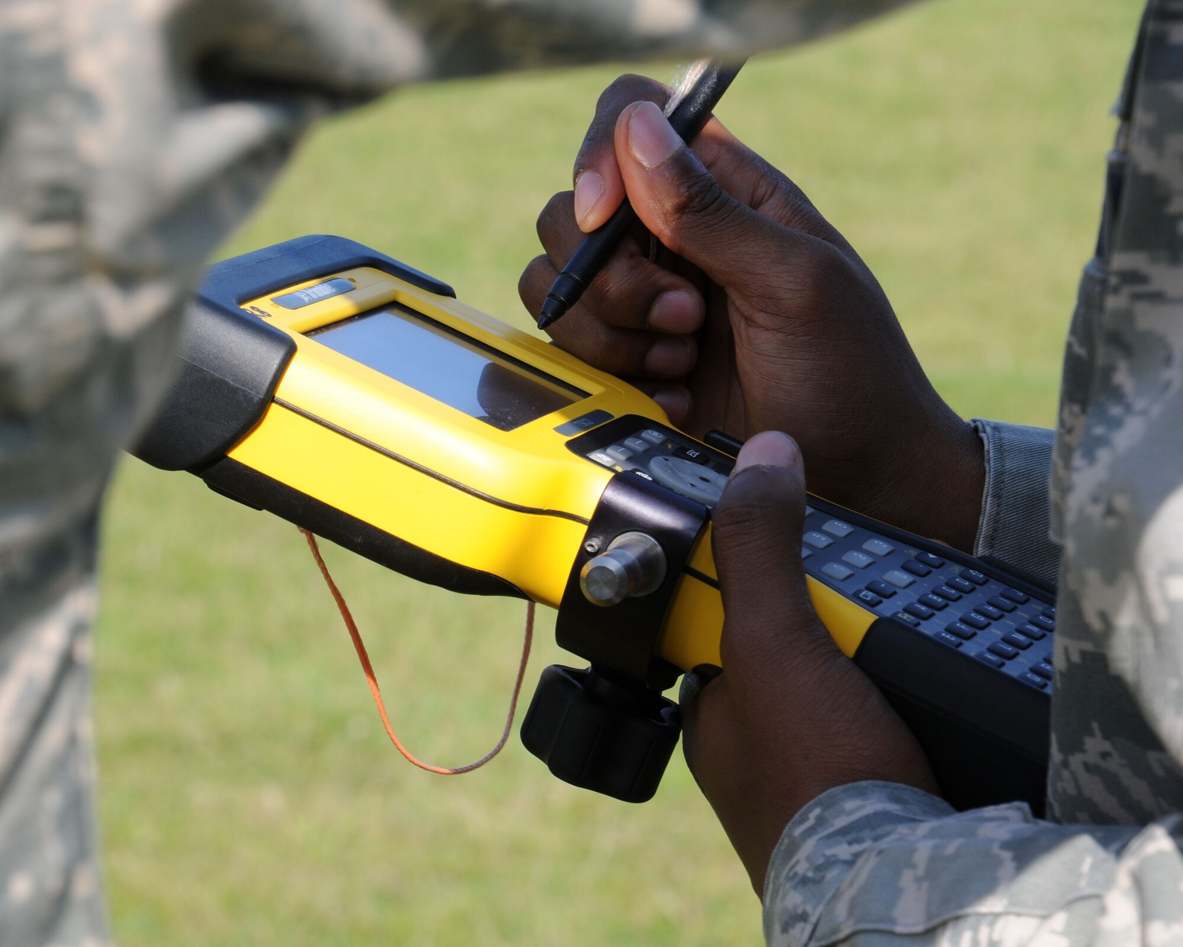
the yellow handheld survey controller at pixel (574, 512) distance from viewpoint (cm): 49
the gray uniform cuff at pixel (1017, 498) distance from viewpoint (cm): 60
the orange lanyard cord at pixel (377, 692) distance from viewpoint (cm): 54
